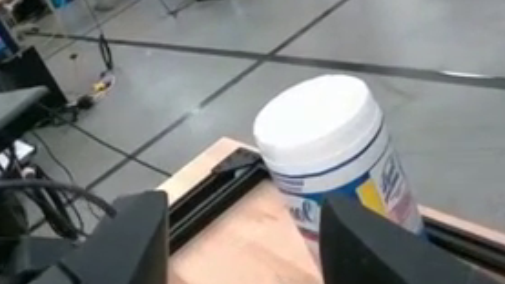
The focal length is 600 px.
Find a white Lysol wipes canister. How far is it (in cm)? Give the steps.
Pixel: (319, 128)
Endpoints: (280, 187), (393, 146)
Size in the image = √((393 - 280)² + (187 - 146)²) = 120 px
Real size ≈ 10.0 cm
Distance from the camera = focal length · real size / size in the image = 600 · 10.0 / 120 = 50.0 cm
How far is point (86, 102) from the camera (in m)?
4.336
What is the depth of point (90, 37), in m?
5.940
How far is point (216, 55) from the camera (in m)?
4.080
